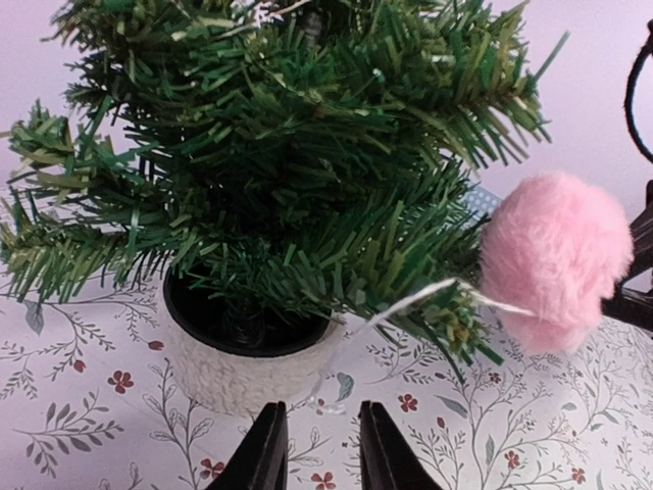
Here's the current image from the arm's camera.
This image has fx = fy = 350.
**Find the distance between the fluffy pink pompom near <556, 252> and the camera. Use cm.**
8.0 cm

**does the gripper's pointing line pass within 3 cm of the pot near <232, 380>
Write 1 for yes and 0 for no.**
0

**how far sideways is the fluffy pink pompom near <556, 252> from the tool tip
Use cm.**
6.3 cm to the right

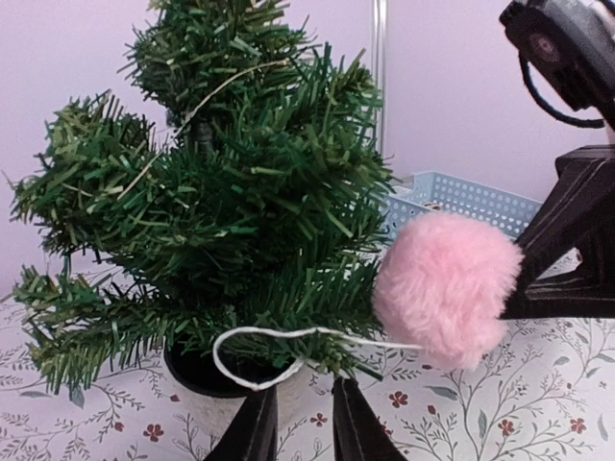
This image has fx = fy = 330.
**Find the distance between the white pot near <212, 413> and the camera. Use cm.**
17.7 cm

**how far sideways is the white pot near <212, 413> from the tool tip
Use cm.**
5.8 cm to the left

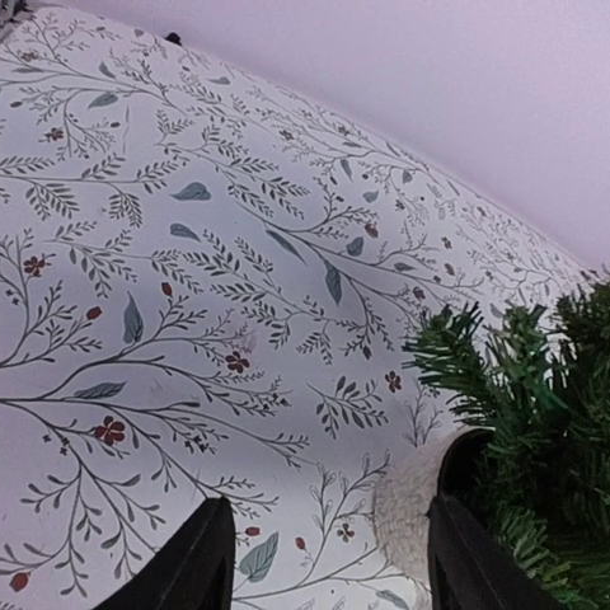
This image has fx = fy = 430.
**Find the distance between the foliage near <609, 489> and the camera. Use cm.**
12.9 cm

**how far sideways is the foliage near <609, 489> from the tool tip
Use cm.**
10.5 cm to the right

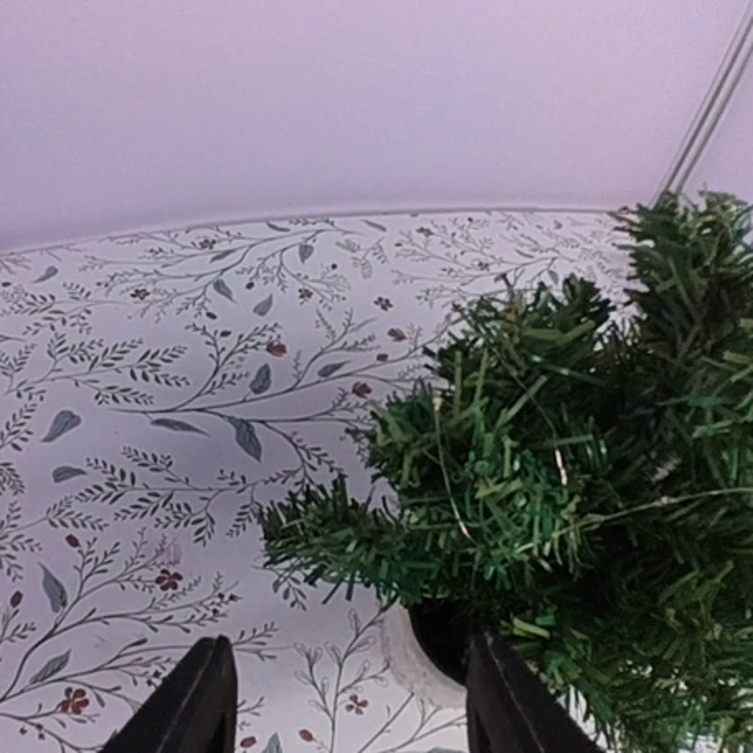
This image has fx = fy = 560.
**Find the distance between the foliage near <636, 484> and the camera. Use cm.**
14.7 cm

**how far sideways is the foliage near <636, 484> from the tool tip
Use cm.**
8.3 cm to the right

